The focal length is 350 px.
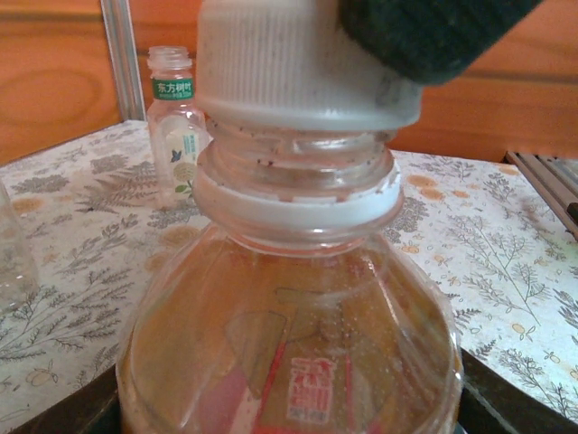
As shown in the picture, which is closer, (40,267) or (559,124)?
(40,267)

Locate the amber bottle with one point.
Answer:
(289, 344)

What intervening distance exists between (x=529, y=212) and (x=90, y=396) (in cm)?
48.1

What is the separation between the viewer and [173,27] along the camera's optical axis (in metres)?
0.648

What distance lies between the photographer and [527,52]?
0.529 metres

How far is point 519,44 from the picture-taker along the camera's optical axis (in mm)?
526

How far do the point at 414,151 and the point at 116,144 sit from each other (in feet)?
1.673

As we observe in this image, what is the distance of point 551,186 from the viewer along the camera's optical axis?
0.477 meters

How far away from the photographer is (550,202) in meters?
0.434

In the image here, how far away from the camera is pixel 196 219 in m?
0.372

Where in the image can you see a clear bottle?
(176, 127)

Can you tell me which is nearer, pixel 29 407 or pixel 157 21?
pixel 29 407

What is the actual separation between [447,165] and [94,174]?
0.510m

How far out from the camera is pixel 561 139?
57.6cm

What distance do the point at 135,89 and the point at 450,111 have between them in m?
0.602

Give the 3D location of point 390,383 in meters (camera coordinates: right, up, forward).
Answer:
(0.015, -0.025, 0.053)

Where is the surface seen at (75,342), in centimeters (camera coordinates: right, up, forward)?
(-14.0, -8.2, 22.8)

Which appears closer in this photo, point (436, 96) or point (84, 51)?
point (436, 96)

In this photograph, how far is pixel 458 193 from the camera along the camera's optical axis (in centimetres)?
45.2
